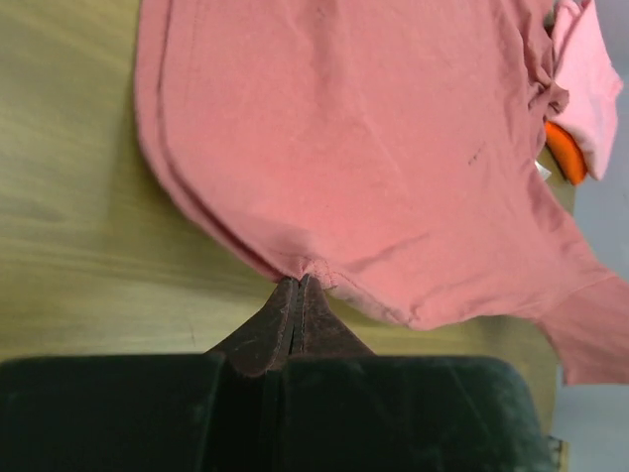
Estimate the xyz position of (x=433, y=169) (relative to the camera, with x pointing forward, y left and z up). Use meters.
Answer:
(0.390, -0.119, 0.067)

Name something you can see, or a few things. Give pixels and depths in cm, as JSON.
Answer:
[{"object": "red cloth", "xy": [373, 127], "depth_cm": 32.3}]

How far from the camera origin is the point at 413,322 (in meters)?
0.32

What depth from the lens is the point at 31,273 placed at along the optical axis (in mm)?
173

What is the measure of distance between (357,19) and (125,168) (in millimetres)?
219

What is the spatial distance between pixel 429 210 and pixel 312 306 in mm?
296

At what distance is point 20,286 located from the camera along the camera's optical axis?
6.70 inches

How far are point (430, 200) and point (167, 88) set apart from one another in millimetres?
262

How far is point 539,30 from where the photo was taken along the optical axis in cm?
55.8

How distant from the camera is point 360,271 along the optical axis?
29.9cm

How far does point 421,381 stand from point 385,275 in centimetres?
29.1

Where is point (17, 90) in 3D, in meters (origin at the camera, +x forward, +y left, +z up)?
(0.169, 0.129, 0.063)

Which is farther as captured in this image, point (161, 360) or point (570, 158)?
point (570, 158)

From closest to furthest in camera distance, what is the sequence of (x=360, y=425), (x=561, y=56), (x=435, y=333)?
(x=360, y=425) → (x=435, y=333) → (x=561, y=56)

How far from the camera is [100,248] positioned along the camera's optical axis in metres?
0.19

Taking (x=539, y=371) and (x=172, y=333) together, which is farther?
(x=539, y=371)

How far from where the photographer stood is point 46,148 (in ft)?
0.58

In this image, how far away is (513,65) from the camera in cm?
51.3
